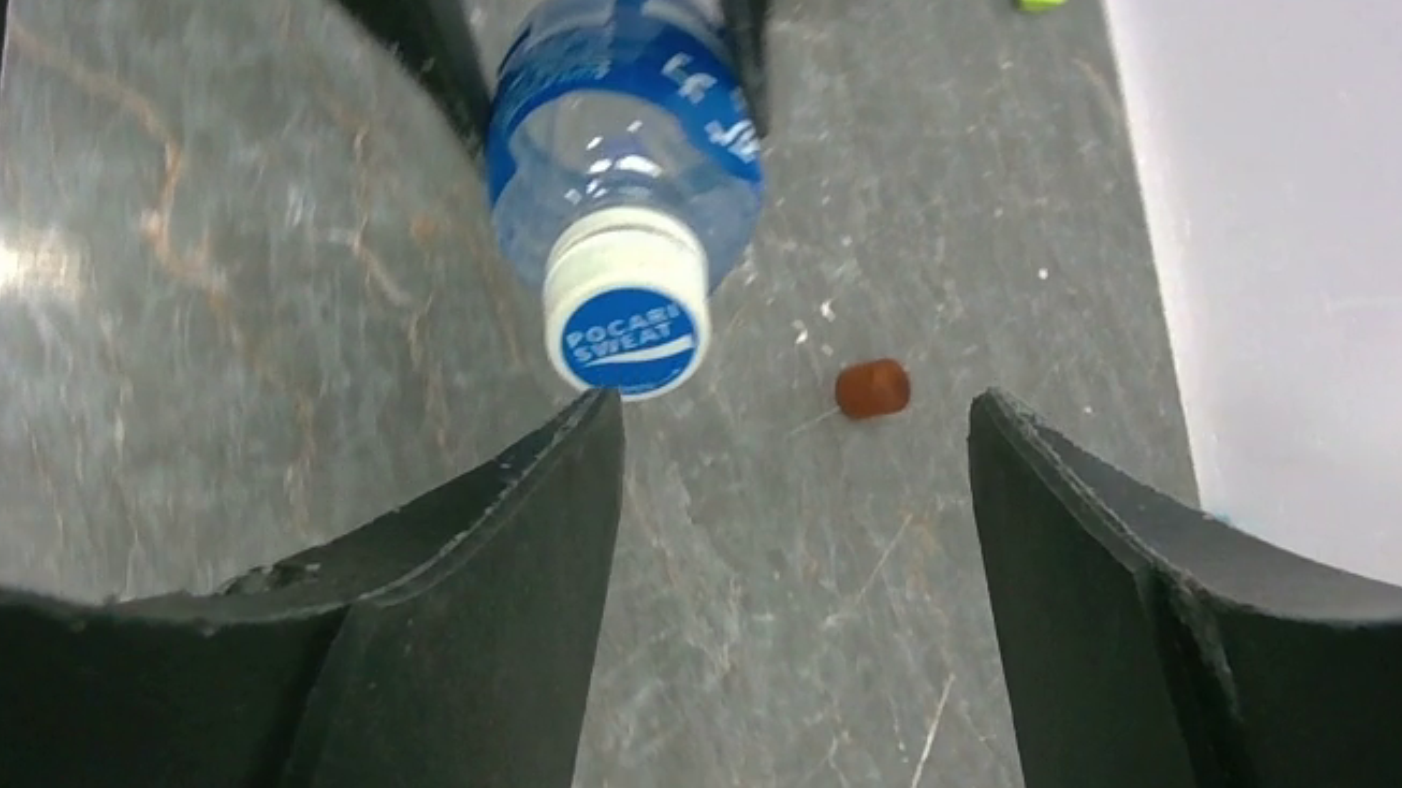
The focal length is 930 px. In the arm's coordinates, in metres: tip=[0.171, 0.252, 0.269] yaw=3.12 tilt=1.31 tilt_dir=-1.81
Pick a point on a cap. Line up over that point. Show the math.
Cap: at (628, 327)
Going straight down, the gripper lands at: (362, 527)
Gap right in the picture ≈ -0.016 m (measured parallel to the ground, though from here the point appears right of the landing spot)
Gap up in the picture ≈ 0.017 m
Picture right, in the arm's axes = (cos(yaw), sin(yaw)) = (cos(3.12), sin(3.12)) = (-1.000, 0.022)
Picture up, in the arm's axes = (-sin(yaw), cos(yaw)) = (-0.022, -1.000)
Move = gap right × picture right + gap up × picture up = -0.016 × (-1.000, 0.022) + 0.017 × (-0.022, -1.000) = (0.016, -0.017) m
New position = tip + move = (0.171, 0.252) + (0.016, -0.017) = (0.187, 0.235) m
Length of the move = √(0.016² + (-0.017)²) = 0.023 m
Lined up already (within 0.02 m)? 0.023 ≥ 0.02, so no
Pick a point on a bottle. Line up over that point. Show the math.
Bottle: at (621, 149)
Going straight down, the gripper lands at: (362, 527)
Gap right in the picture ≈ -0.015 m (measured parallel to the ground, though from here the point appears right of the landing spot)
Gap up in the picture ≈ 0.057 m
Picture right, in the arm's axes = (cos(yaw), sin(yaw)) = (cos(3.12), sin(3.12)) = (-1.000, 0.022)
Picture up, in the arm's axes = (-sin(yaw), cos(yaw)) = (-0.022, -1.000)
Move = gap right × picture right + gap up × picture up = -0.015 × (-1.000, 0.022) + 0.057 × (-0.022, -1.000) = (0.014, -0.057) m
New position = tip + move = (0.171, 0.252) + (0.014, -0.057) = (0.185, 0.195) m
Length of the move = √(0.014² + (-0.057)²) = 0.059 m
Lined up already (within 0.02 m)? 0.059 ≥ 0.02, so no
